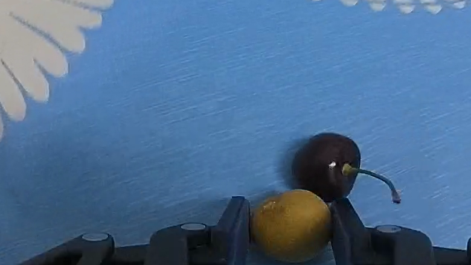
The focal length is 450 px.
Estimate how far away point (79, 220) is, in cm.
16.7
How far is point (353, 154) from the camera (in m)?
0.169
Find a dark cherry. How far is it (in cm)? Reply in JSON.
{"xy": [326, 166], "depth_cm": 16.5}
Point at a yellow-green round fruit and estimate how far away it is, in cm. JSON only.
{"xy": [292, 223], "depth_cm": 14.2}
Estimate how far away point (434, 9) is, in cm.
22.4
